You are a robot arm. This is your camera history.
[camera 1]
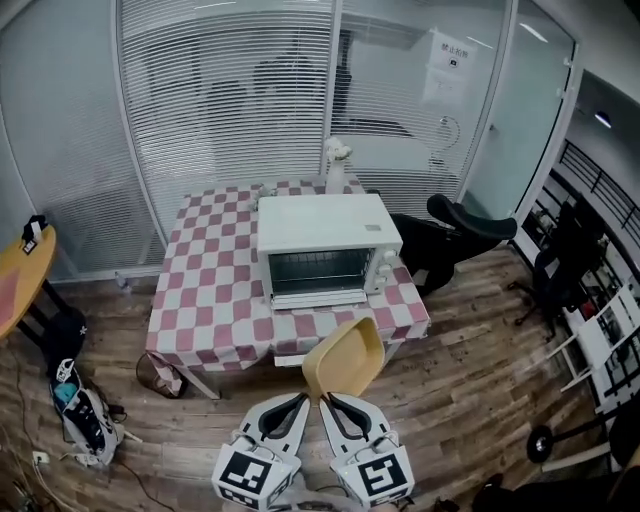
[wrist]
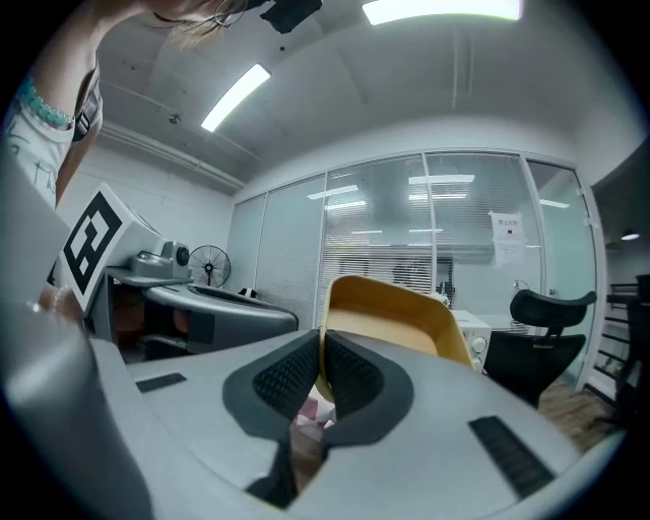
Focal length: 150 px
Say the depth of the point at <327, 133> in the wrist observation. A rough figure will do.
approximately 6 feet
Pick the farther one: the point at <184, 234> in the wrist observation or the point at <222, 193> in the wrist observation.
the point at <222, 193> in the wrist observation
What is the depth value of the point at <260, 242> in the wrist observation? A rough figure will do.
approximately 7 feet
